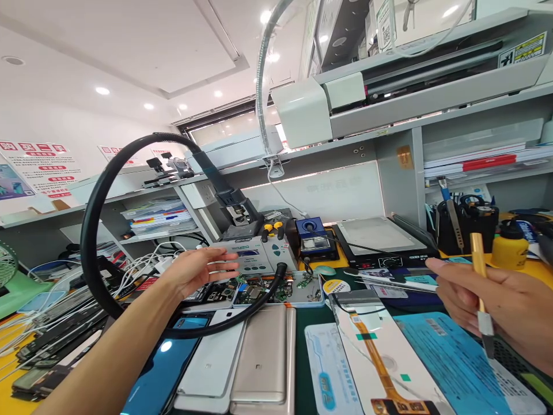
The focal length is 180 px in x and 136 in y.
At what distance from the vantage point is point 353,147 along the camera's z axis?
531 millimetres

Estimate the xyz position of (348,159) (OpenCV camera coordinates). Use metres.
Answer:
(0.212, -0.188, 0.558)

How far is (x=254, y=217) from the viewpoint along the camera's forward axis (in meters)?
0.470

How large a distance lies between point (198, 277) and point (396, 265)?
1.216ft

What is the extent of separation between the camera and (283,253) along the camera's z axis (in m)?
0.406

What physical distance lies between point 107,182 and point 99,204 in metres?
0.045

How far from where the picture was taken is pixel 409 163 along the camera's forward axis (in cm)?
39.1

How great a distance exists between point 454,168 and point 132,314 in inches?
23.48

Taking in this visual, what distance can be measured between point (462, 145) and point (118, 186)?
775mm

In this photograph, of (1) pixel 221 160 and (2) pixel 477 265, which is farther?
(1) pixel 221 160

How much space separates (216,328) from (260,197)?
1.594 feet

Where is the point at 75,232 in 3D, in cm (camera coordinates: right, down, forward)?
(-98.1, 16.2, 84.4)

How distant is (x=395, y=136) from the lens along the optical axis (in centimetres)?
40.7

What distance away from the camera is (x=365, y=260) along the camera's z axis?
1.265ft

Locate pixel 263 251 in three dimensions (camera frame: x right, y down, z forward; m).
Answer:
(-0.030, 0.132, 0.411)

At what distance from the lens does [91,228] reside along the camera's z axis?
9.63 inches

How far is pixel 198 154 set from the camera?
0.361m

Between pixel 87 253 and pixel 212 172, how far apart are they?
0.876ft

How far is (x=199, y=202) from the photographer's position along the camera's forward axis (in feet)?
1.536
